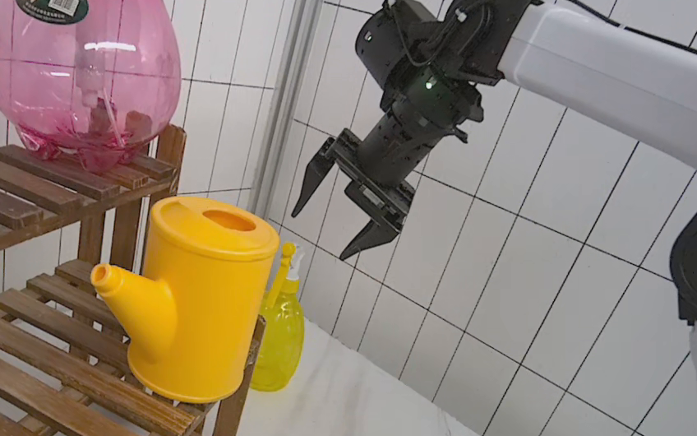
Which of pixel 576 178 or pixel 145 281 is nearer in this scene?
pixel 145 281

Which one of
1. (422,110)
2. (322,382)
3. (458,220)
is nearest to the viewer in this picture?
(422,110)

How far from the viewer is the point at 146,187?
1.345ft

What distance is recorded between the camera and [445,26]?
0.511 meters

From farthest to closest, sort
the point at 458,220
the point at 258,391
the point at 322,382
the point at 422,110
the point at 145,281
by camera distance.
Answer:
the point at 458,220 → the point at 322,382 → the point at 258,391 → the point at 422,110 → the point at 145,281

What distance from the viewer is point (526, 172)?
77.8 centimetres

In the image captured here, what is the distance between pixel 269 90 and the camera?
36.15 inches

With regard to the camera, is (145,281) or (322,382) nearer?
(145,281)

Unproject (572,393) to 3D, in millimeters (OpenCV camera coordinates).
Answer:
(270, 212, 761)

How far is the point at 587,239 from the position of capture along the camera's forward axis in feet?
2.474

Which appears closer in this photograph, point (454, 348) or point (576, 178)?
point (576, 178)

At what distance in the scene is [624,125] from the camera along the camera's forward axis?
1.455ft

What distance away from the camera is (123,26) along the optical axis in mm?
344

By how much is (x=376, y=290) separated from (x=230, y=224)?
48.0cm

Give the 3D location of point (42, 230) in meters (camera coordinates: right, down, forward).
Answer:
(-0.180, 0.005, 0.301)

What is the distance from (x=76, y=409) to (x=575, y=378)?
63.1 centimetres

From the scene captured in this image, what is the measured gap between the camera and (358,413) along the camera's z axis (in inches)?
27.30

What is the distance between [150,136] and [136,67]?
4.8cm

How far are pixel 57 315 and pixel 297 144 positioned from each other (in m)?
0.584

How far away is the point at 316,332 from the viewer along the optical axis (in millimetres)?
839

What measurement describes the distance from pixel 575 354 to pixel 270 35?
23.38 inches

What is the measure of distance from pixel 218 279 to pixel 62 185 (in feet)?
0.406

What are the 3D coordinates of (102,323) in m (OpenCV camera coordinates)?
(-0.196, 0.078, 0.410)
